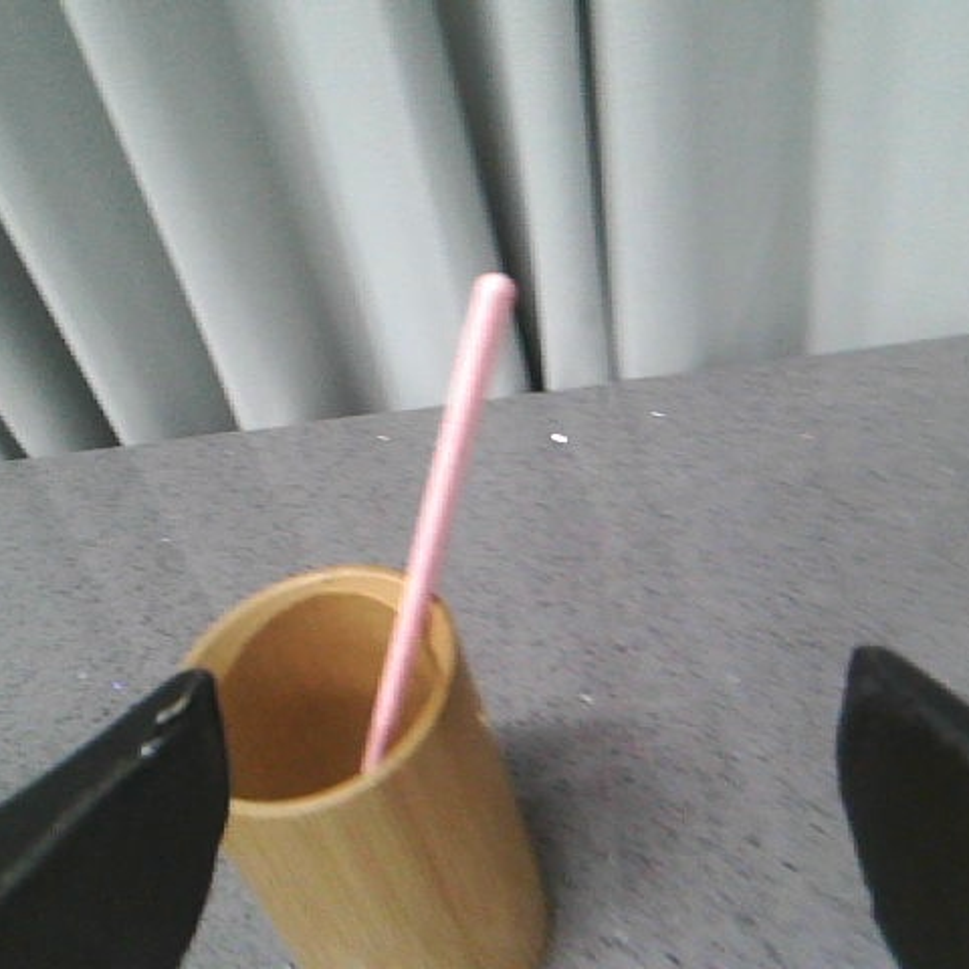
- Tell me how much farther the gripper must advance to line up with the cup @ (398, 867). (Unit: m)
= 0.096
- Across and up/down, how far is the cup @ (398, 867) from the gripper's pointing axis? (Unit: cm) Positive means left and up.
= [3.5, -10.8]
